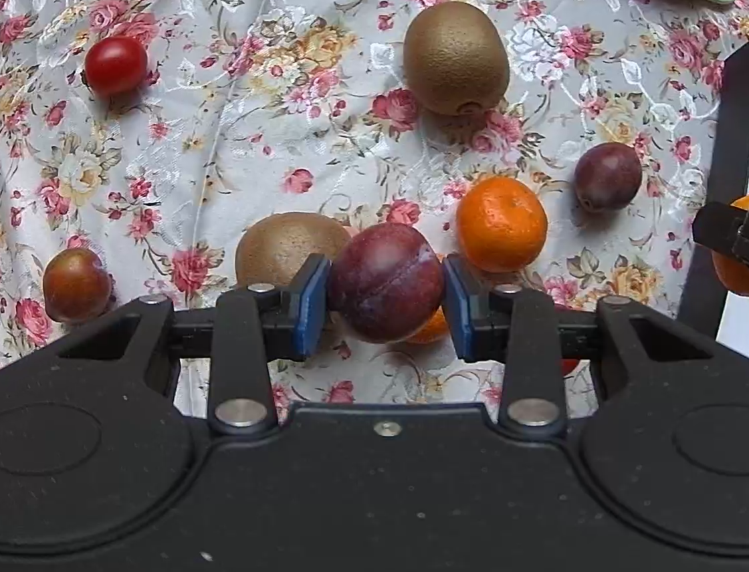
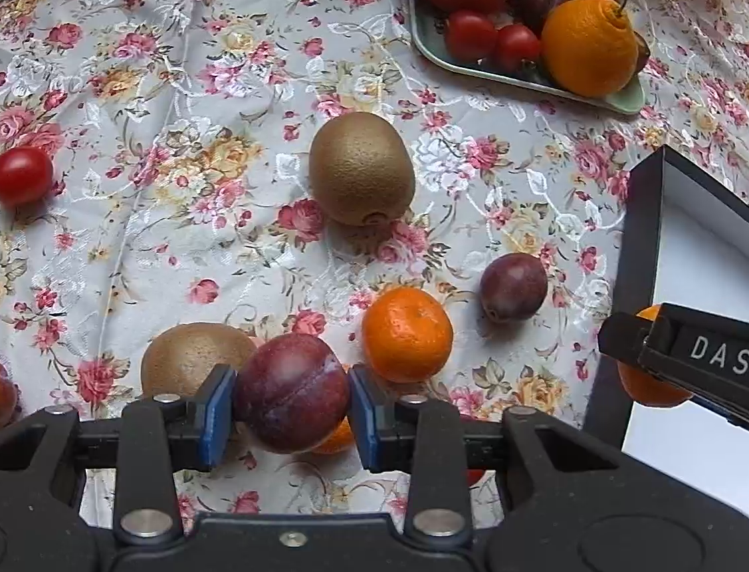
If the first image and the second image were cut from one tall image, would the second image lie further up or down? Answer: up
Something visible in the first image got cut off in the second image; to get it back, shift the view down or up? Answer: down
